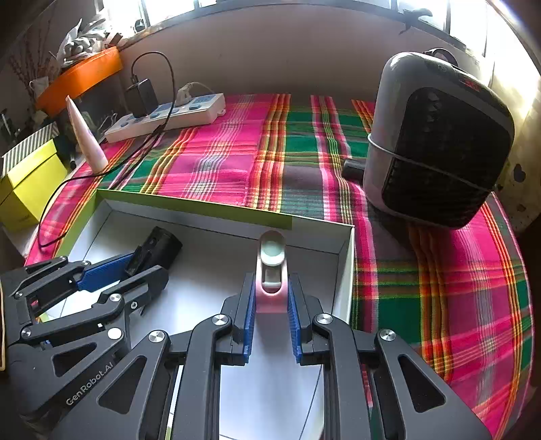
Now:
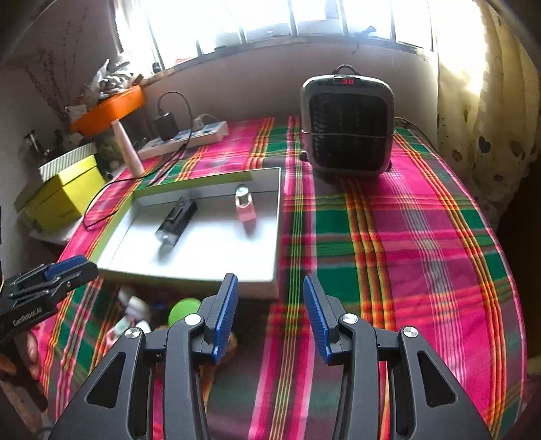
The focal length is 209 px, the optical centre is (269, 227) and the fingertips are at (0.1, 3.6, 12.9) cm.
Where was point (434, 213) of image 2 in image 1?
[499, 292]
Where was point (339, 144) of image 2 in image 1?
[427, 183]
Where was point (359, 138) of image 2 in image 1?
[456, 182]
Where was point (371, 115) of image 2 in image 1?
[487, 153]
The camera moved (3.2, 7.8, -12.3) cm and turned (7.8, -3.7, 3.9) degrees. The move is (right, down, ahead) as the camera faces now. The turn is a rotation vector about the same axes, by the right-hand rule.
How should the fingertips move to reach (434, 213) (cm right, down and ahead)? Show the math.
Same point in image 1: (499, 292)
Lens distortion: too large to triangulate
Depth ≈ 19.7 cm
Right of the camera ≈ 20.5 cm
Down from the camera ≈ -1.7 cm
From the fingertips = (right, down, depth) − fingertips = (20.5, -1.7, 19.7) − (0.1, 3.6, 12.9) = (20.4, -5.3, 6.8) cm
Would the fingertips close on that exact spot? no
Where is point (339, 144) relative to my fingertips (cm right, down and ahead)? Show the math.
Same point in image 1: (427, 183)
Lens distortion: too large to triangulate
Depth ≈ 23.0 cm
Right of the camera ≈ 8.6 cm
Down from the camera ≈ -10.0 cm
From the fingertips = (right, down, depth) − fingertips = (8.6, -10.0, 23.0) − (0.1, 3.6, 12.9) = (8.5, -13.6, 10.1) cm
Would the fingertips close on that exact spot? no
